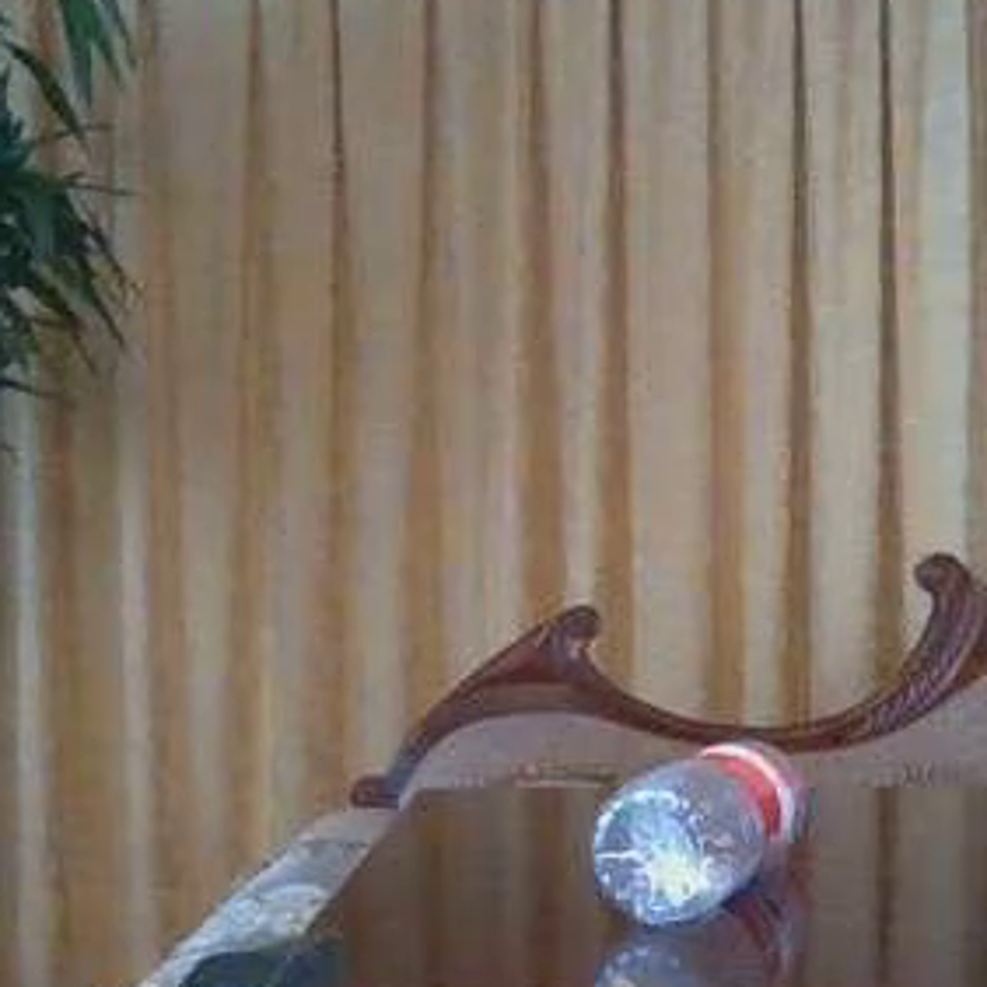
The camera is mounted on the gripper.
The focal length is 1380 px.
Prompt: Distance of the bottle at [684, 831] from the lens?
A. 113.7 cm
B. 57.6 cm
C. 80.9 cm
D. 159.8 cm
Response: B. 57.6 cm

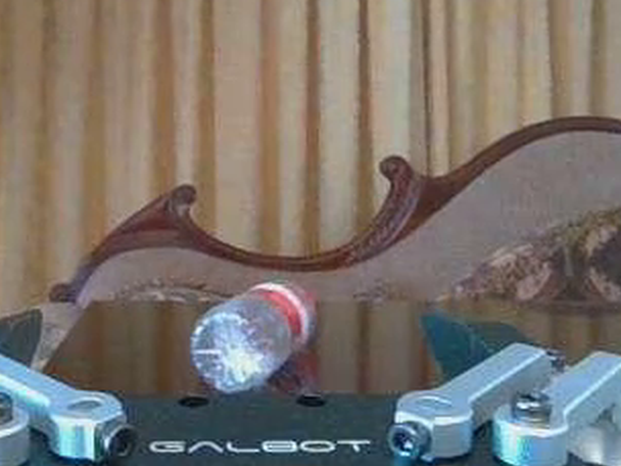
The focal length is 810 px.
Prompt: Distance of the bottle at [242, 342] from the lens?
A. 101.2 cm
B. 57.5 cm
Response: B. 57.5 cm

